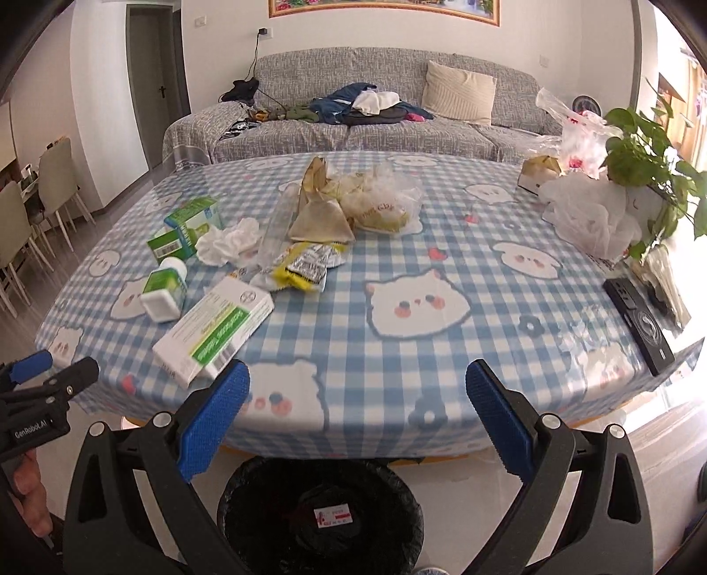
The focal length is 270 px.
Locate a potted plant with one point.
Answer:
[650,159]

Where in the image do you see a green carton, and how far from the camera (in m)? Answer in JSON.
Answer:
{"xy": [188, 226], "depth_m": 0.302}

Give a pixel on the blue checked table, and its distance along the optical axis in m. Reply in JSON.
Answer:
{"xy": [442, 354], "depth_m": 0.221}

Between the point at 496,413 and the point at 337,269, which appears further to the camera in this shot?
the point at 337,269

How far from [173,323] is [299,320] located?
0.475 ft

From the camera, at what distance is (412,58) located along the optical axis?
3.998 ft

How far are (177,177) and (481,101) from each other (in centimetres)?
158.8

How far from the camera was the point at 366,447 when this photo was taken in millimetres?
215

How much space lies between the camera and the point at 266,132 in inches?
40.60

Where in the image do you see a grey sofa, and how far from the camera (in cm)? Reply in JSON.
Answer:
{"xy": [353, 136], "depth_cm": 100.5}

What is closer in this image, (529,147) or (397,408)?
(397,408)

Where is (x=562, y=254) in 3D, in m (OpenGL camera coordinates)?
(0.304, 0.050, -0.326)

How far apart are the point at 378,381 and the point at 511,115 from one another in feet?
6.23

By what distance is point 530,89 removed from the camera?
48.30 inches

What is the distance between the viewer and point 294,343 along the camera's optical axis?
0.23m

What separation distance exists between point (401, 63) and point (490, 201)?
1457 millimetres

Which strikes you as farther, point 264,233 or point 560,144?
point 560,144

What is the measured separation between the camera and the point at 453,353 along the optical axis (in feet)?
0.73

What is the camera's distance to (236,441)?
0.785 feet

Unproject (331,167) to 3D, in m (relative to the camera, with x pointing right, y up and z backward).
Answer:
(-0.058, 0.240, -0.507)

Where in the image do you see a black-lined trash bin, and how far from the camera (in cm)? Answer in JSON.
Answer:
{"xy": [318, 513], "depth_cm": 36.6}

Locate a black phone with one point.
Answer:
(641,323)

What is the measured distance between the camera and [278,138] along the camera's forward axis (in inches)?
39.38
